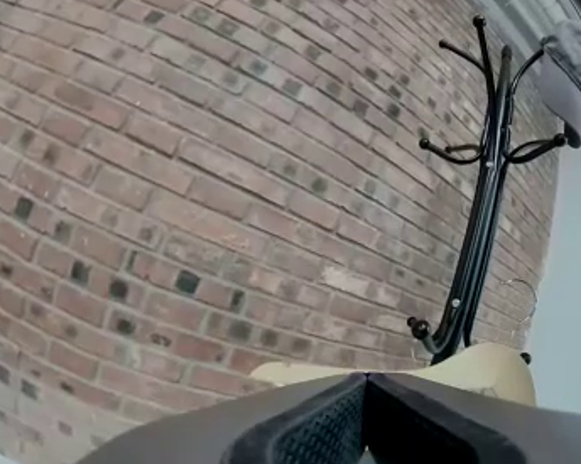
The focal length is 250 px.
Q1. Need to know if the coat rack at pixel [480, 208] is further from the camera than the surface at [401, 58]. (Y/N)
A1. N

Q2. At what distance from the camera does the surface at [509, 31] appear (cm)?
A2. 85.3

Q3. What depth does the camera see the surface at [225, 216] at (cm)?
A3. 53.1

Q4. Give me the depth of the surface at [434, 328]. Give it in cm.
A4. 64.7

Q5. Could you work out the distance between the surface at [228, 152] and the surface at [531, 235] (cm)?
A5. 121.2

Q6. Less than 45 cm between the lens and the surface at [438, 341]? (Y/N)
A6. Y

